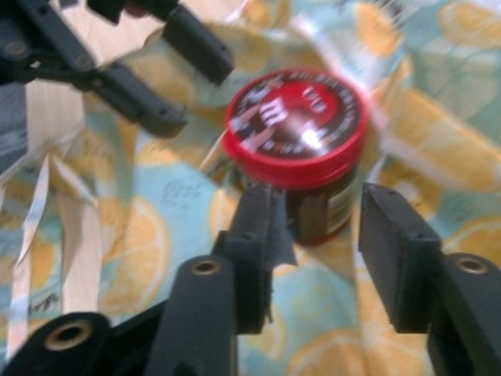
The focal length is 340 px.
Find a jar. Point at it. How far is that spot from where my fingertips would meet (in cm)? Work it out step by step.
Where the fingertips would meet: at (312, 207), depth ≈ 11.2 cm
Jar: at (296, 113), depth ≈ 15.0 cm
Ahead = object depth − fingertip depth = 15.0 − 11.2 = 3.8 cm
Right of the fingertips ≈ -0.4 cm
Down from the fingertips ≈ -3.9 cm
Distance = √(ahead² + right² + down²) = √(3.8² + (-0.4)² + (-3.9)²) = 5.5 cm
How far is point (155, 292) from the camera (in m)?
0.116
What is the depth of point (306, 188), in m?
0.146
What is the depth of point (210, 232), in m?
0.124
